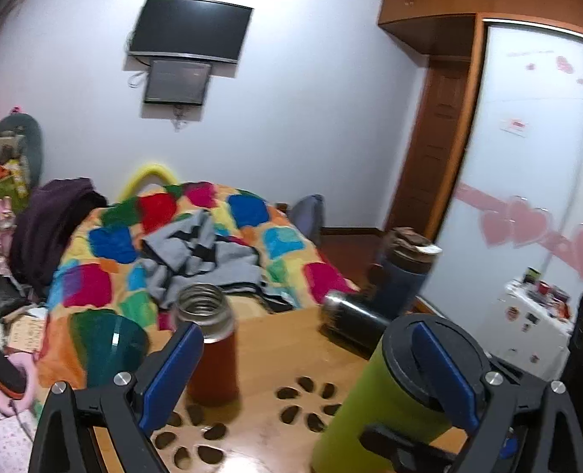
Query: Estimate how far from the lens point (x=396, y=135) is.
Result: It's about 2344 mm away.
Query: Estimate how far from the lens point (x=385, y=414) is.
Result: It's about 98 mm away.
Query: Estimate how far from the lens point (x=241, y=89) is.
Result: It's about 1595 mm away.
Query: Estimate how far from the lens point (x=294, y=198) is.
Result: It's about 2172 mm away.
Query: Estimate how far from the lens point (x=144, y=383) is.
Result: It's about 65 mm away.
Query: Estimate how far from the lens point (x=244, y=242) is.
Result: It's about 867 mm away.
